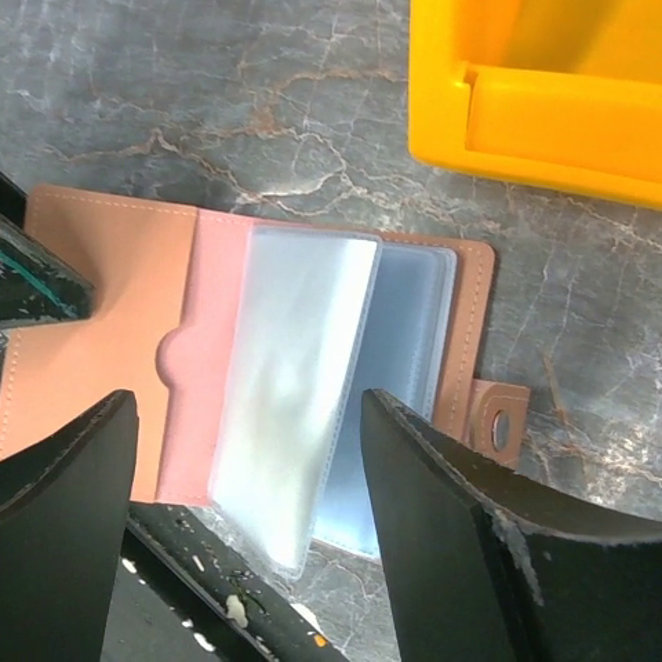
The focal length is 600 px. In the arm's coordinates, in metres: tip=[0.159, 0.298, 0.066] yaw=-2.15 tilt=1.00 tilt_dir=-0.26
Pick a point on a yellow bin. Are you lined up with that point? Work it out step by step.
Yellow bin: pixel (639, 111)
Going straight down, the gripper lands at: (291, 395)
Offset right in the picture ≈ 0.087 m
Offset up in the picture ≈ 0.063 m
Picture right, in the arm's axes = (cos(yaw), sin(yaw)) = (cos(-2.15), sin(-2.15)) = (-0.547, -0.837)
Picture up, in the arm's axes = (-sin(yaw), cos(yaw)) = (0.837, -0.547)
Move = offset right × picture right + offset up × picture up = 0.087 × (-0.547, -0.837) + 0.063 × (0.837, -0.547) = (0.005, -0.107) m
New position = tip + move = (0.159, 0.298) + (0.005, -0.107) = (0.164, 0.191) m
Length of the move = √(0.005² + (-0.107)²) = 0.107 m
Lined up (within 0.02 m)? 0.107 ≥ 0.02, so no
